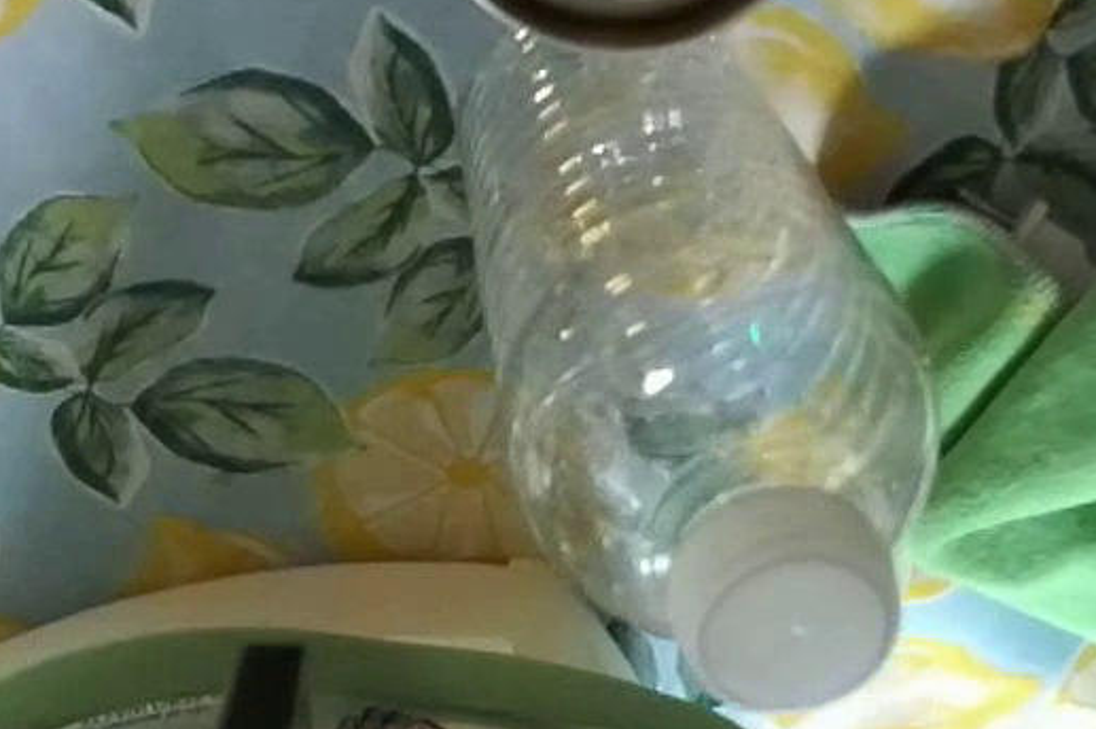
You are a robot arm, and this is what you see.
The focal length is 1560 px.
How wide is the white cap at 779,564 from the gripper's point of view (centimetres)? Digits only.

2.8

